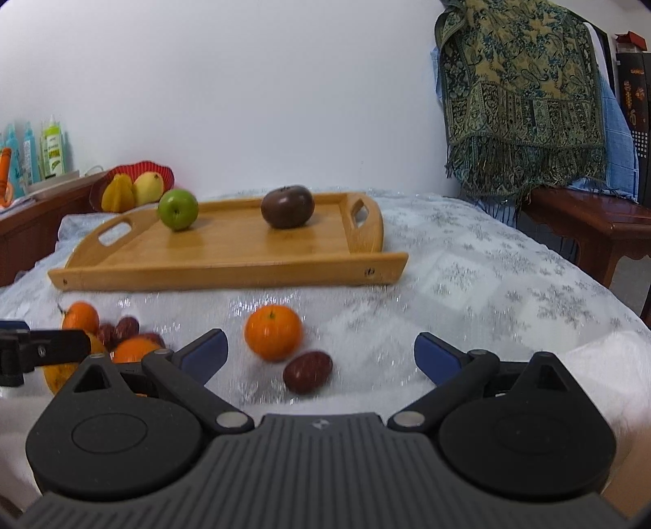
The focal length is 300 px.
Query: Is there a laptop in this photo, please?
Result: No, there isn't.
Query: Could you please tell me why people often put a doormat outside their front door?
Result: It lets people wipe dirt and moisture off their shoes before coming inside.
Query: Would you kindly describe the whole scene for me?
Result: A wooden tray holding a couple of fruits sits on a surface covered with a pale floral cloth, with more fruit lying in front of it and a red bowl of fruit behind. Black gripper parts fill the bottom of the view. A plain white wall is in the background, with bottles on the left and draped fabrics on the right.
Query: Which one's nearer, the green apple at 178,208 or the point at 93,147?
Result: The closer one is the green apple at 178,208.
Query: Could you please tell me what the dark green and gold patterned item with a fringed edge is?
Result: A fringed shawl or scarf.
